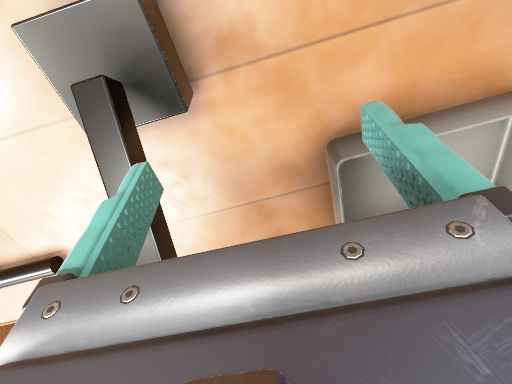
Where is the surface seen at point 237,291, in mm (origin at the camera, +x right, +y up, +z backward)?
(-4, -20, -59)

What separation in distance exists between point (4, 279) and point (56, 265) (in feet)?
0.201

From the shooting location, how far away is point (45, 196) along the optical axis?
0.963 ft

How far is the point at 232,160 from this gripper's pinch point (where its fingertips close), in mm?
134

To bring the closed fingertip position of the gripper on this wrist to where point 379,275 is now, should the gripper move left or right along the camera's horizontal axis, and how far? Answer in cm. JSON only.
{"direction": "right", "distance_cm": 2.4}

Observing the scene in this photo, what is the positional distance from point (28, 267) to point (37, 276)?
15mm

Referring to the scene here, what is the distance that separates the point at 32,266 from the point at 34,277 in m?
0.013

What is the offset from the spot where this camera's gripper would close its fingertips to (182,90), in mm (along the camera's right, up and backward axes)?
(-52, 51, -55)

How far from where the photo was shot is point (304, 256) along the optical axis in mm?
61

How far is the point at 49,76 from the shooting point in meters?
0.188

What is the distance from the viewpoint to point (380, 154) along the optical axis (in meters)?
0.125

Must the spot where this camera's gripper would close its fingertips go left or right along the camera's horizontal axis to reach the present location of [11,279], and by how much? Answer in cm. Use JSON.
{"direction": "left", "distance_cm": 28.5}

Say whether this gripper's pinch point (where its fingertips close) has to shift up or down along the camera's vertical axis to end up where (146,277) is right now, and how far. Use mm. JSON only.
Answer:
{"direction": "down", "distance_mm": 42}

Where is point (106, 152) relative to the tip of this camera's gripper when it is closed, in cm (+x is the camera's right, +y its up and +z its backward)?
(-8.6, 0.1, -1.7)

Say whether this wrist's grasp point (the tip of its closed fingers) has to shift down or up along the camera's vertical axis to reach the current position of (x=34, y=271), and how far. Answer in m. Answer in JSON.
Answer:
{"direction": "down", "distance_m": 0.114}

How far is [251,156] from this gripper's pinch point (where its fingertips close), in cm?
13.1

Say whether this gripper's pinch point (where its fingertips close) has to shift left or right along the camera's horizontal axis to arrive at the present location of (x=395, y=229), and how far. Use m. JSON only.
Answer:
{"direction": "right", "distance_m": 0.030}

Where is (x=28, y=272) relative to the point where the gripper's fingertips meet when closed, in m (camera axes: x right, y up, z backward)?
(-0.263, -0.115, -0.182)

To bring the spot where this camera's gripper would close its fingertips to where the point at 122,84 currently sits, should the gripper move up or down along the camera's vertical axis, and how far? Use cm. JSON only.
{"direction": "up", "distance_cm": 4.6}

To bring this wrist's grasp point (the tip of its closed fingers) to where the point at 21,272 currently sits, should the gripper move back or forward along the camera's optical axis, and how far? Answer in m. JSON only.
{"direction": "forward", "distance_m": 0.184}
